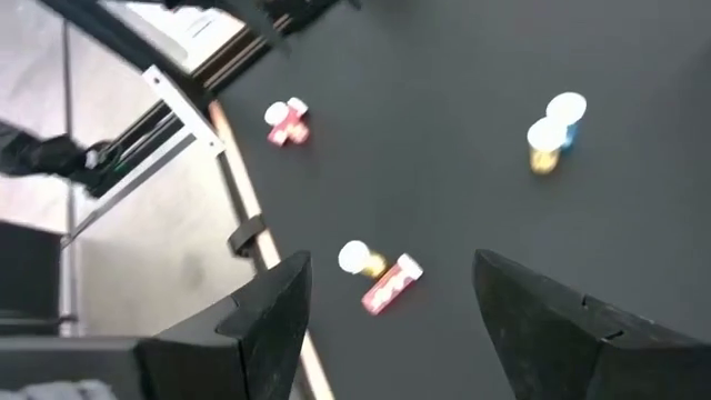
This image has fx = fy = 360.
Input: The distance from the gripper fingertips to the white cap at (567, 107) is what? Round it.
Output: 27 cm
